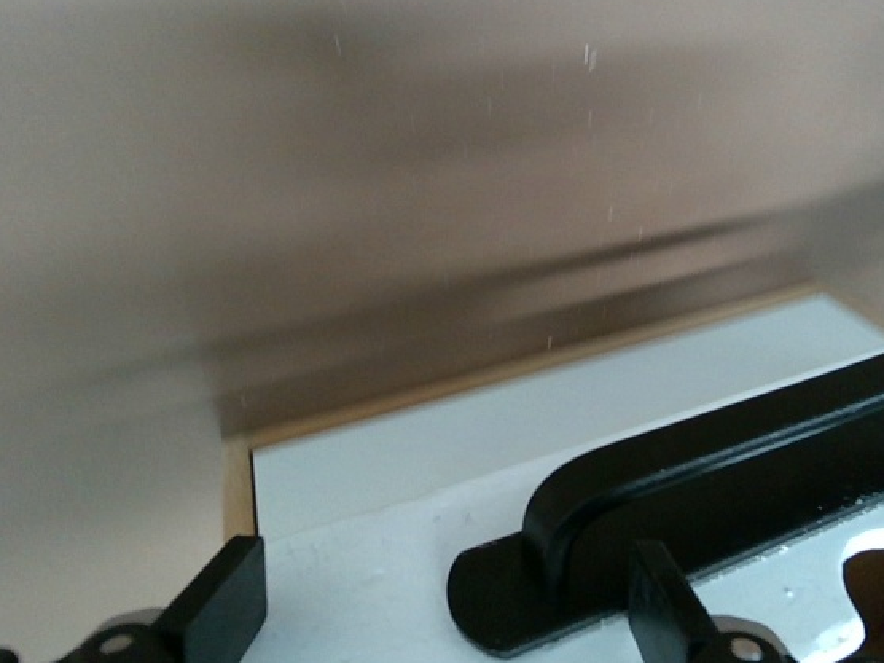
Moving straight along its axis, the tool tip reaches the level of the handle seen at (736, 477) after 0.7 in.
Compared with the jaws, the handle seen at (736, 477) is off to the right.
